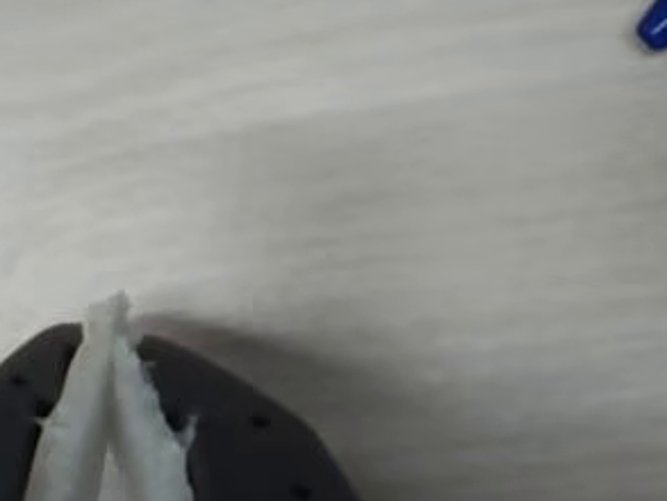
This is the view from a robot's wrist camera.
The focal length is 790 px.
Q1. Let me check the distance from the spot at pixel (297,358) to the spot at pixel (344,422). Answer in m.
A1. About 0.013 meters.

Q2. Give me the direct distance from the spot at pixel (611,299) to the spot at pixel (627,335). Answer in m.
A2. The distance is about 0.006 meters.

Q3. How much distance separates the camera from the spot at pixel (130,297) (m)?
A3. Depth: 0.128 meters.

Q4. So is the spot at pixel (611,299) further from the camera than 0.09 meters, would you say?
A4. Yes

